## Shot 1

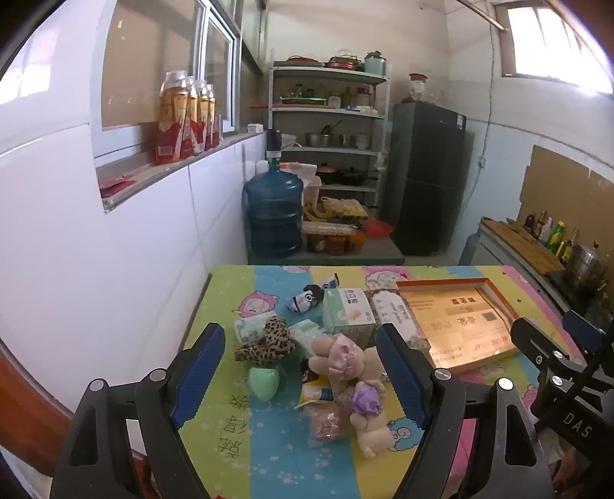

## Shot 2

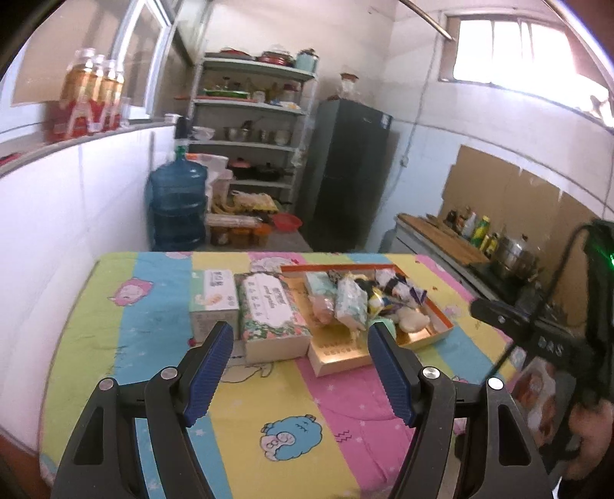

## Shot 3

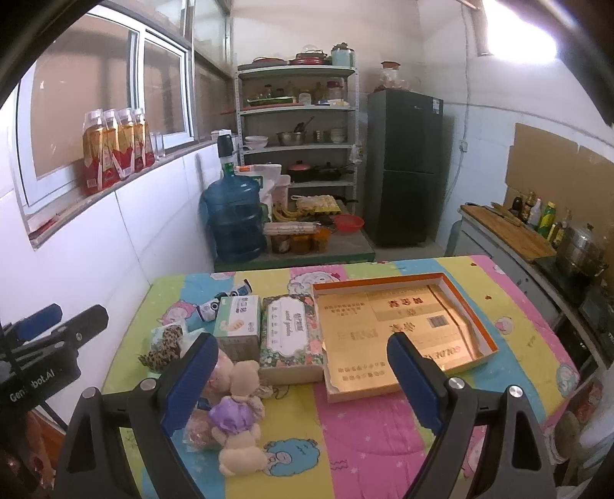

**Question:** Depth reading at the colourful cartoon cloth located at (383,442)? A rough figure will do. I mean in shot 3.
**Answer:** 0.23 m

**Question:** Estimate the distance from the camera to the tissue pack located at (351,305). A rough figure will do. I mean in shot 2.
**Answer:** 0.35 m

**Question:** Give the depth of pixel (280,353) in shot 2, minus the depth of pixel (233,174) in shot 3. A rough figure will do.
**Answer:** -0.67 m

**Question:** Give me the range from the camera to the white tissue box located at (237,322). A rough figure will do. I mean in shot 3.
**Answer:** 0.33 m

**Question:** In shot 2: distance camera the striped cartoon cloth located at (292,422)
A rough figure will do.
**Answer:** 0.23 m

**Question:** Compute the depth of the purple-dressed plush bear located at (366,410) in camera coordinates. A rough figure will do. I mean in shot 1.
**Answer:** 0.23 m

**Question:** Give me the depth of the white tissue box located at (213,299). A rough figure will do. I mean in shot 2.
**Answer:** 0.29 m

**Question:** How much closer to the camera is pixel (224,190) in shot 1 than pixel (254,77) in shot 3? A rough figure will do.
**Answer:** 0.83 m

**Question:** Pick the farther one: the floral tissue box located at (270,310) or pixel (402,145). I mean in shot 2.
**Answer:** pixel (402,145)

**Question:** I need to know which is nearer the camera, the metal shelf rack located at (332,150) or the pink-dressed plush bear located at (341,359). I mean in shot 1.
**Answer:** the pink-dressed plush bear

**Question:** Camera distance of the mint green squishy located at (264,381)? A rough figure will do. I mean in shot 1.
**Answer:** 0.29 m

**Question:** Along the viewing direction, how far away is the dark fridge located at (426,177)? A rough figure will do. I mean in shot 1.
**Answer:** 1.81 m

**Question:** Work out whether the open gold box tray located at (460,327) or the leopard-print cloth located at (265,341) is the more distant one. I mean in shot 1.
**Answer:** the open gold box tray

